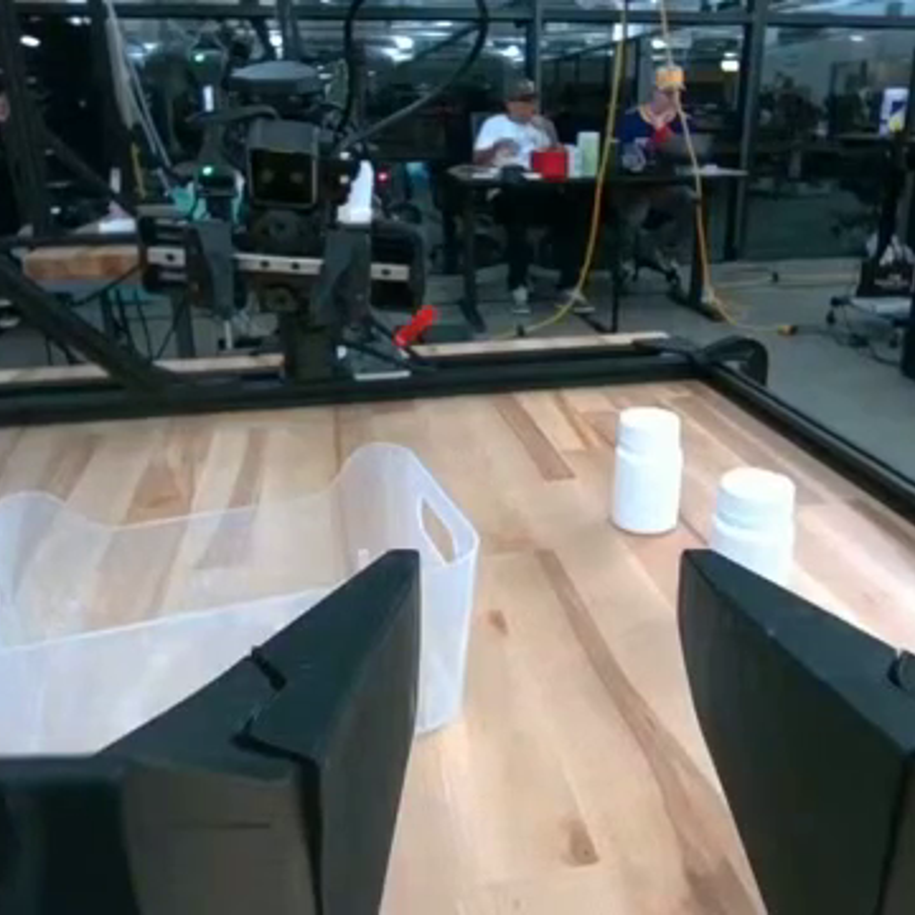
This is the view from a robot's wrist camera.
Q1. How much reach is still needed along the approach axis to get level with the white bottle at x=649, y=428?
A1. Around 37.3 centimeters.

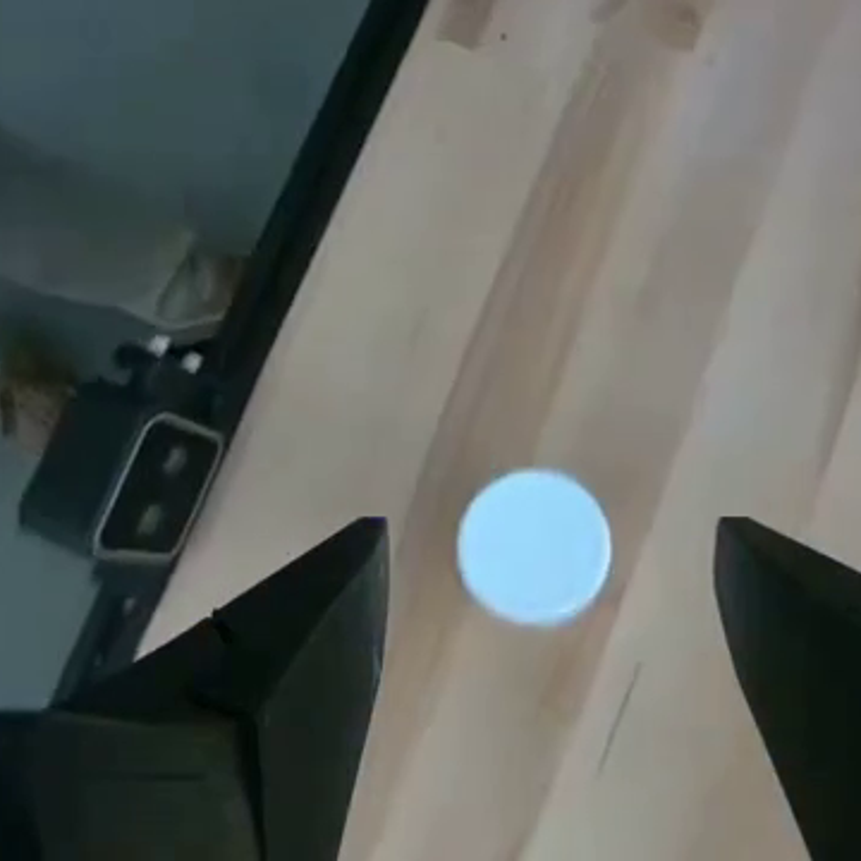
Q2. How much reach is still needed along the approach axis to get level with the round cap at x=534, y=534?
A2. Around 6.8 centimeters.

